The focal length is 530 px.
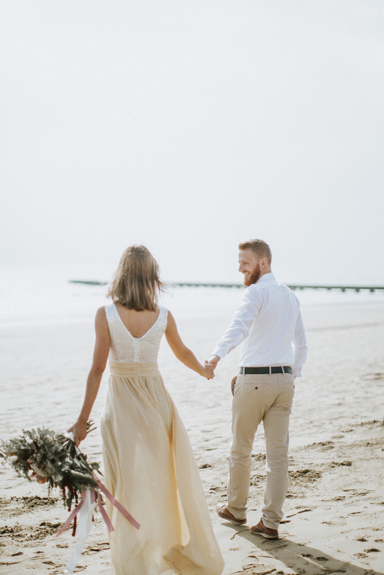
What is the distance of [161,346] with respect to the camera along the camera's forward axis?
13.8 m

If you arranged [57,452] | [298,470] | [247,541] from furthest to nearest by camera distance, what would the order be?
[298,470] > [247,541] > [57,452]

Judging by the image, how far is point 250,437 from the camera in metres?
3.90

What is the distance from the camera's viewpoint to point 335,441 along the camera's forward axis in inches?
230

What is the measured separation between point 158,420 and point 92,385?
1.43ft

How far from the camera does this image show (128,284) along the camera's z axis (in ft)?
10.00

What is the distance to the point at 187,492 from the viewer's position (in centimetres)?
309

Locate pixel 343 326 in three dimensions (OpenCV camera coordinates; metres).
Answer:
(5.29, 1.38, 18.56)

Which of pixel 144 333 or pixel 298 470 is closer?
pixel 144 333

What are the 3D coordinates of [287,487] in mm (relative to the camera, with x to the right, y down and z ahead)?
(673, 1421, 3780)

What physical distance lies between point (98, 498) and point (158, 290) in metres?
1.23

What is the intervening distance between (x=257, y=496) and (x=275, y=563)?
1.18 metres

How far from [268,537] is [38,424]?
160 inches

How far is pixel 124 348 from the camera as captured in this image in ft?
10.0

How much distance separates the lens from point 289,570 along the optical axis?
3.25m

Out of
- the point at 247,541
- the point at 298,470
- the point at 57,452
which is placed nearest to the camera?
the point at 57,452

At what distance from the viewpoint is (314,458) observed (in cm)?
530

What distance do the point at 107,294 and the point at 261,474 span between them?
278 centimetres

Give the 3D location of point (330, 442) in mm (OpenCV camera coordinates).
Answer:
(1499, 1685, 5789)

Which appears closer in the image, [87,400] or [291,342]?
[87,400]

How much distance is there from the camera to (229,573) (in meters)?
3.26

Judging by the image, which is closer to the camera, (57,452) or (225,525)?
(57,452)

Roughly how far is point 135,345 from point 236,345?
921 mm
